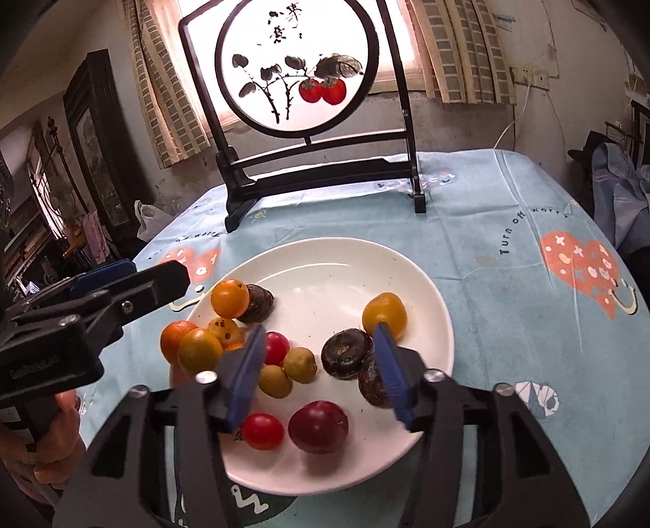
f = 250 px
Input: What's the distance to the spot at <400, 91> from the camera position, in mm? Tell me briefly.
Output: From the lens, the spot at <400, 91> is about 296 mm away.
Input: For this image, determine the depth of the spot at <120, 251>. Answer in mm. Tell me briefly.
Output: The spot at <120, 251> appears at a camera distance of 1498 mm.
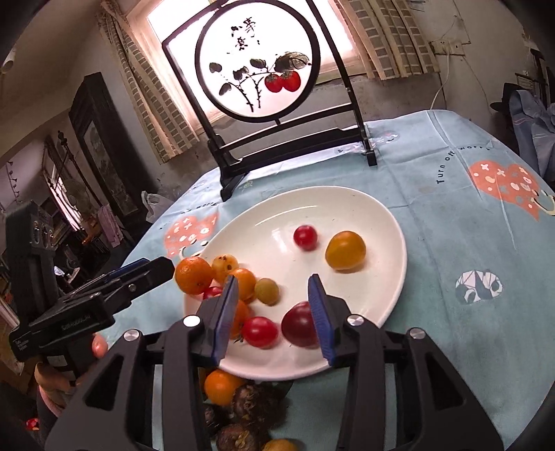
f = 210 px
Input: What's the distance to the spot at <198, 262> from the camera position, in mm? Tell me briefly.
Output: From the lens, the spot at <198, 262> is about 231 mm away.
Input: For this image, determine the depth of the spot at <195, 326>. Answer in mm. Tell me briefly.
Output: The spot at <195, 326> appears at a camera distance of 73 mm.
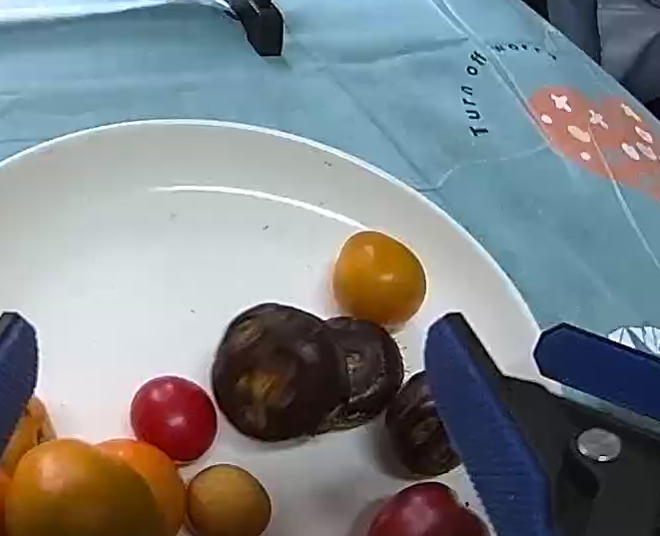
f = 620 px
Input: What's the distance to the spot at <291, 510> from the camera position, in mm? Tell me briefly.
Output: From the lens, the spot at <291, 510> is about 204 mm away.
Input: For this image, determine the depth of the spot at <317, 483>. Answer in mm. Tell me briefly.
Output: The spot at <317, 483> appears at a camera distance of 214 mm.
